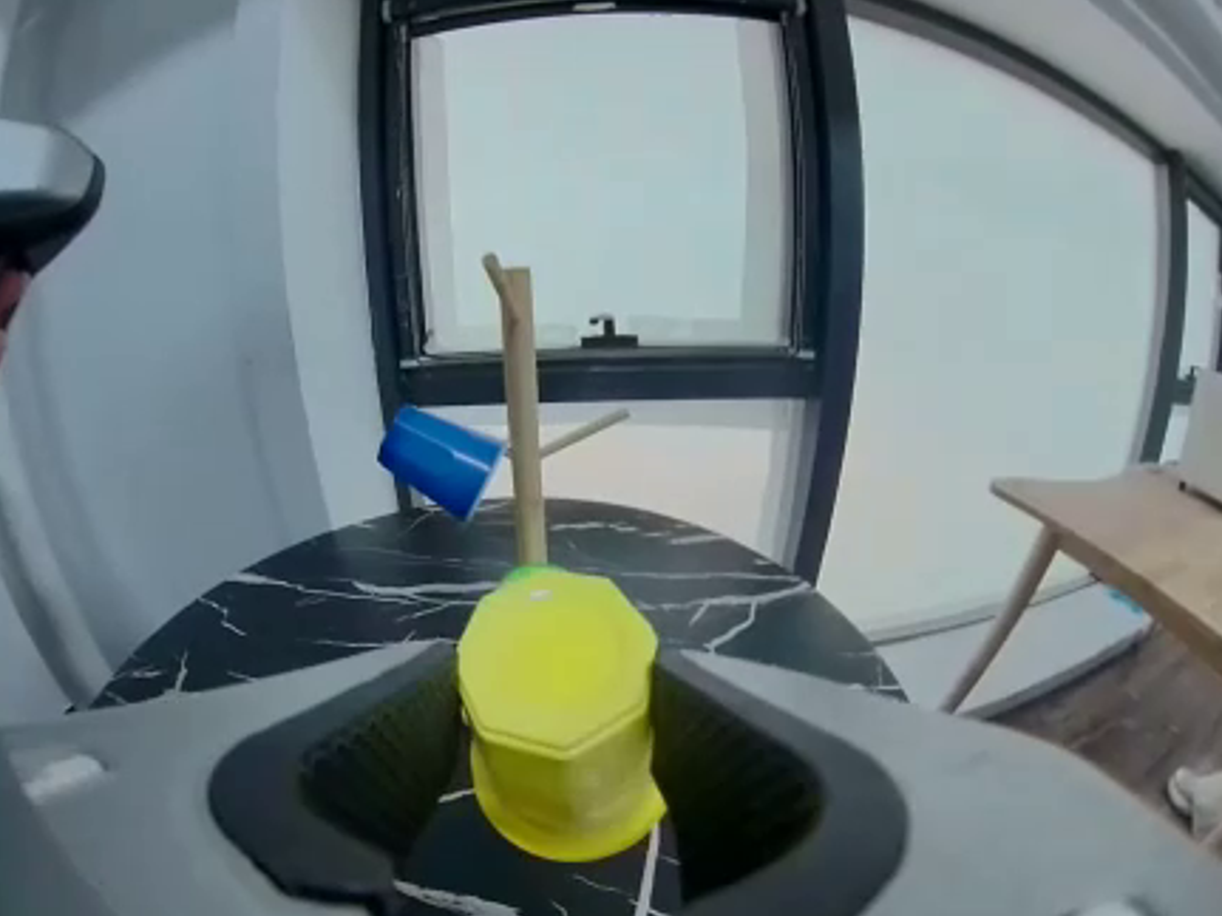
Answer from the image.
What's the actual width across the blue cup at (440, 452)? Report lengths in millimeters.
52
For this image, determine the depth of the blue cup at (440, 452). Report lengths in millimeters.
278
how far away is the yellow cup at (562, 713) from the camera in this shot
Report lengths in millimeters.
94
